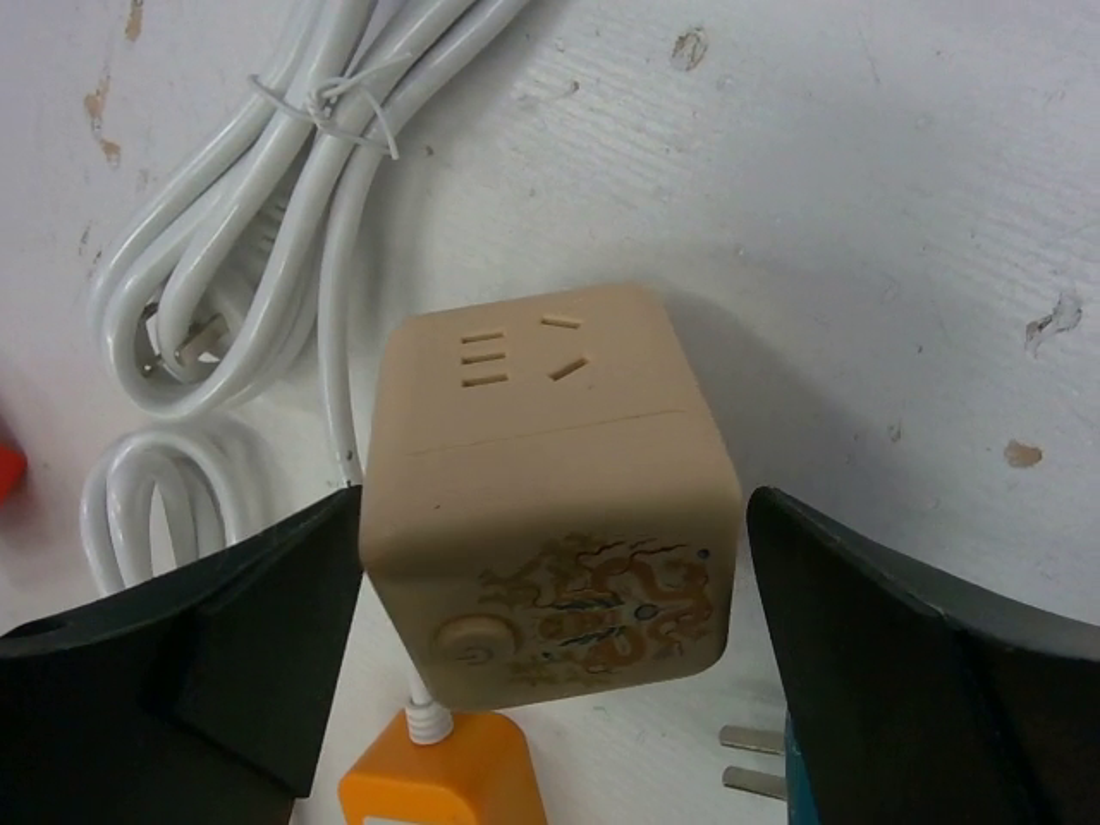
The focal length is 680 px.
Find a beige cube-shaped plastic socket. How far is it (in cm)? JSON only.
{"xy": [540, 439], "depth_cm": 10.9}
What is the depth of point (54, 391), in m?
0.247
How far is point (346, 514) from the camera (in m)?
0.134
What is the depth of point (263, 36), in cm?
17.5
